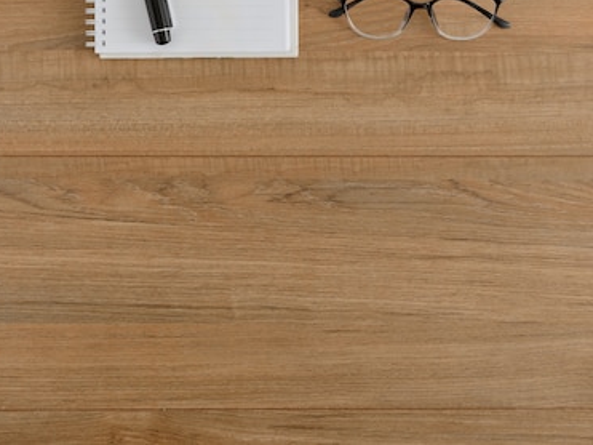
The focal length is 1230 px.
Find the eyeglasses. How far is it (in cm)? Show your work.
Location: (440, 10)
Opposite edges: (333, 10), (510, 23)
Apparent size = sqrt((510 - 333)**2 + (23 - 10)**2) = 177 px
Real size ~ 13.9 cm
Distance = focal length * real size / apparent size = 1230 * 13.9 / 177 = 96.6 cm
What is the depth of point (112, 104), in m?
0.96
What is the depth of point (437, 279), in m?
0.96
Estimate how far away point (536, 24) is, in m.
0.96
